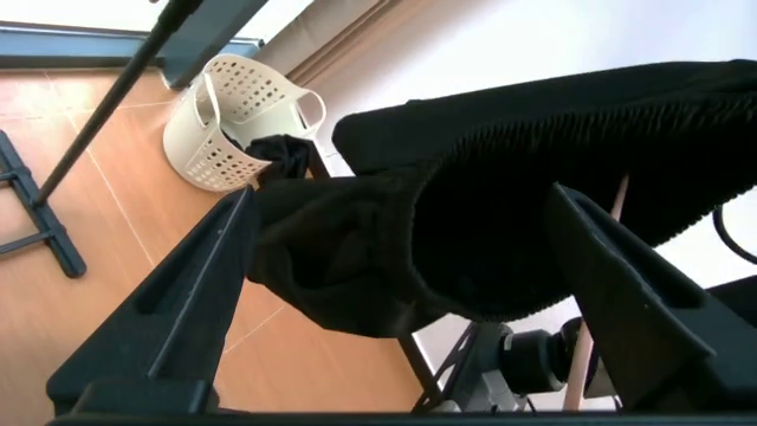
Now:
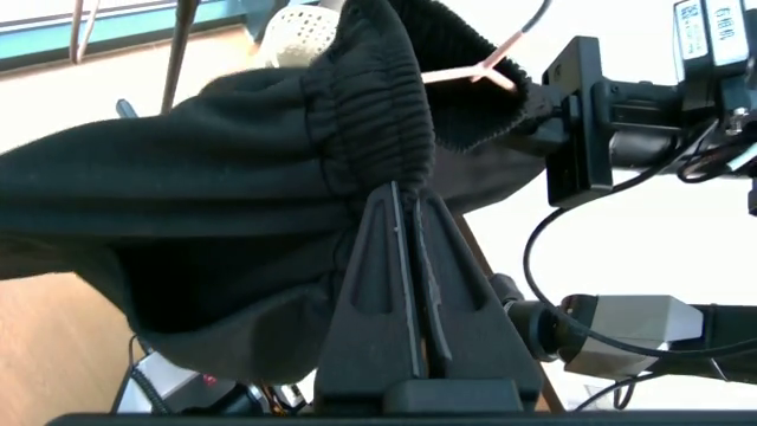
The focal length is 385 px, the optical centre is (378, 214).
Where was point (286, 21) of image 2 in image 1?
[217, 70]
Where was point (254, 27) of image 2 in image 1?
[174, 73]
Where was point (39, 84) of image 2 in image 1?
out of view
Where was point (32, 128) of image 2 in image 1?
out of view
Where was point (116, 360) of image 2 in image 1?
out of view
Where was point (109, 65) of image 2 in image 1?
out of view
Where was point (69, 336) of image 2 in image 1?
out of view
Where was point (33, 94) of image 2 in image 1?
out of view
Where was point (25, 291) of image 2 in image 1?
out of view
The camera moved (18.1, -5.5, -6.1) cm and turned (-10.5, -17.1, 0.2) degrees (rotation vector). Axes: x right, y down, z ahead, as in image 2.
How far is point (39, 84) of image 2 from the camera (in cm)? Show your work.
Match in image 1: out of view, so can't triangulate
Estimated depth ≈ 124.3 cm
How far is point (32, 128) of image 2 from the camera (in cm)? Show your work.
Match in image 1: out of view, so can't triangulate
Estimated depth ≈ 120.5 cm
